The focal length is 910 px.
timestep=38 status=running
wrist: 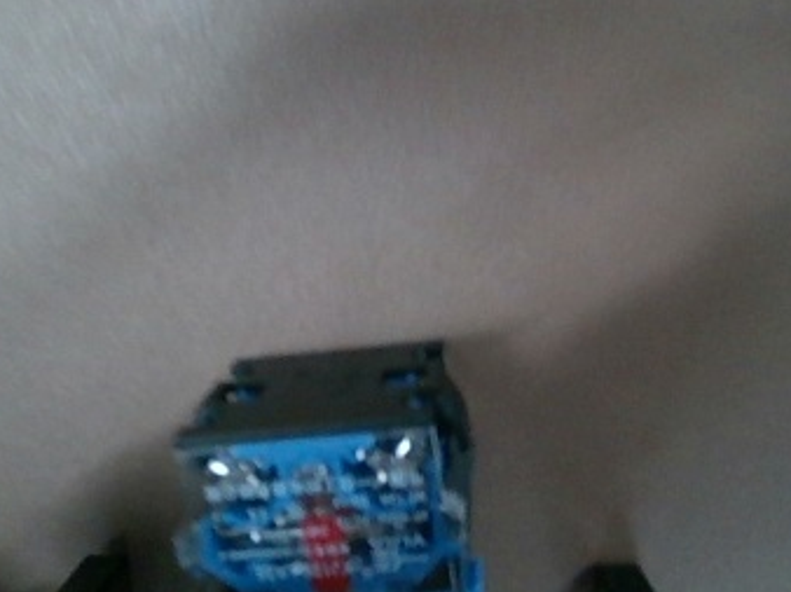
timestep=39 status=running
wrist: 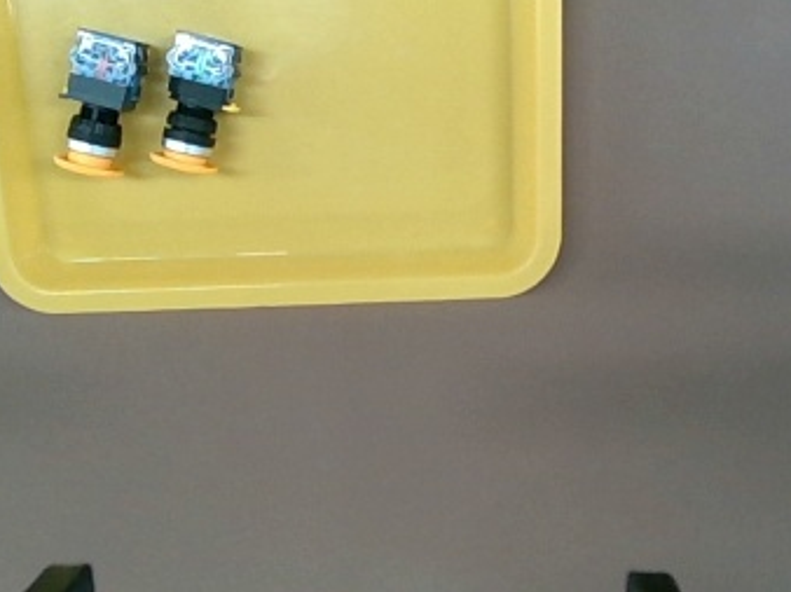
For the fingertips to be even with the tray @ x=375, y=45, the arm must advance 0.381 m.
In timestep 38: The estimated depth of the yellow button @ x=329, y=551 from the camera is 0.112 m.
